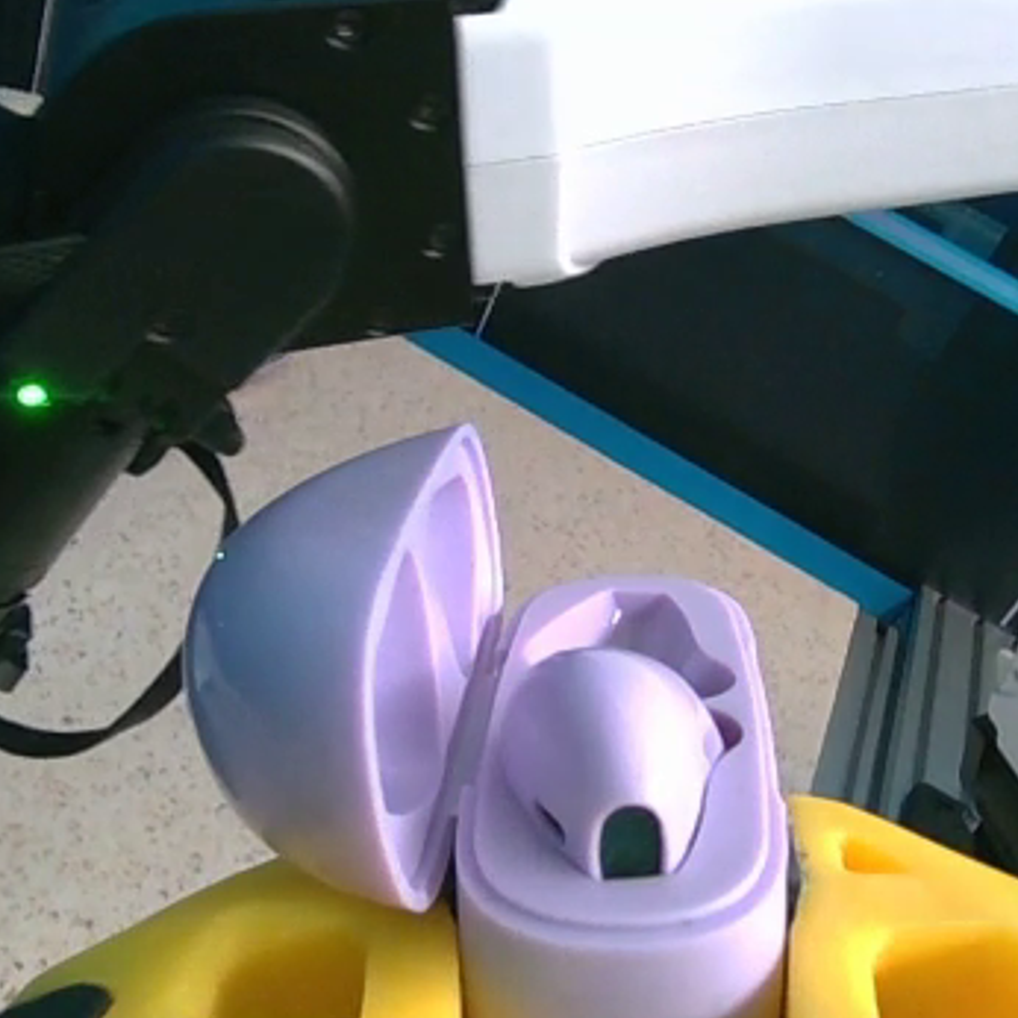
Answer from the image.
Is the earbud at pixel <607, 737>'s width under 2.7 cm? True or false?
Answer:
True.
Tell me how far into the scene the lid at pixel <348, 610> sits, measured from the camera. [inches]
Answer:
2.5
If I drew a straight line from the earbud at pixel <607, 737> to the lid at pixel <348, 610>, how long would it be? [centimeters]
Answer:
1.6
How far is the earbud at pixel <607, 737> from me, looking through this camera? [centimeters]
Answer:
6.6
